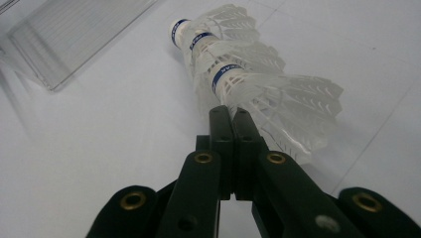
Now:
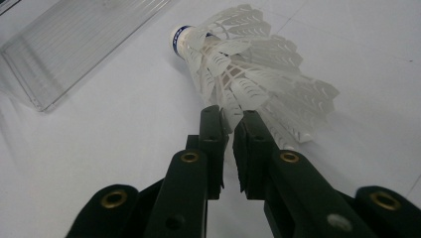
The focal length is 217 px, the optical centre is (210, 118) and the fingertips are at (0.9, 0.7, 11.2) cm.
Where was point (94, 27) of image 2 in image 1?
[98, 14]
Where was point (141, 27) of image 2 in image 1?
[141, 15]
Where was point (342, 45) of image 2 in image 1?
[319, 34]
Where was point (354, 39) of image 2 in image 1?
[331, 29]
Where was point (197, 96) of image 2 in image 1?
[193, 87]
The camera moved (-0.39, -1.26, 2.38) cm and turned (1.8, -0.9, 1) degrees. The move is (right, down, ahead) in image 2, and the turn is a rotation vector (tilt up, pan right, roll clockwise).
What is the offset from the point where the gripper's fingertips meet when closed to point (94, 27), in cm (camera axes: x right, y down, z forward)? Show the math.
Match in image 1: (98, 14)
Lens distortion: small
Without the rotation = (98, 14) rotated by (-1.8, 0.9, -1) degrees = (102, 25)
Disparity in x = 102 − 94 = 8 px, too small to triangulate
Depth ≈ 23.8 cm
Right of the camera ≈ -12.8 cm
Down from the camera ≈ -10.2 cm
Offset = (right, down, depth) − fingertips = (-12.8, -10.2, 23.8) − (0.9, 0.7, 11.2) = (-13.7, -10.9, 12.6) cm
Between the fingers? no
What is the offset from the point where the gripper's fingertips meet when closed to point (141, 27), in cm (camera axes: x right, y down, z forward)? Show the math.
Match in image 1: (141, 15)
Lens distortion: small
Without the rotation = (141, 15) rotated by (-1.8, 0.9, -1) degrees = (144, 25)
Disparity in x = 144 − 141 = 3 px, too small to triangulate
Depth ≈ 21.9 cm
Right of the camera = (x − centre x) × depth / focal length = (141 − 210) × 21.9 / 217 = -7.0 cm
Down from the camera = (y − centre y) × depth / focal length = (27 − 118) × 21.9 / 217 = -9.2 cm
Offset = (right, down, depth) − fingertips = (-7.0, -9.2, 21.9) − (0.9, 0.7, 11.2) = (-7.9, -9.9, 10.7) cm
Between the fingers? no
